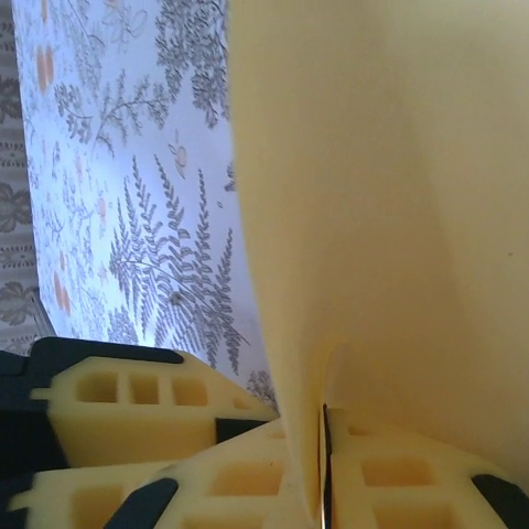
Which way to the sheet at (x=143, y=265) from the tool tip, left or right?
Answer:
Looks like left.
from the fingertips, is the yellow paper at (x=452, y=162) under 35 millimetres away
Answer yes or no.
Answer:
no
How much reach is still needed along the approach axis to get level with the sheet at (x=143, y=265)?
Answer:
Something like 122 millimetres.
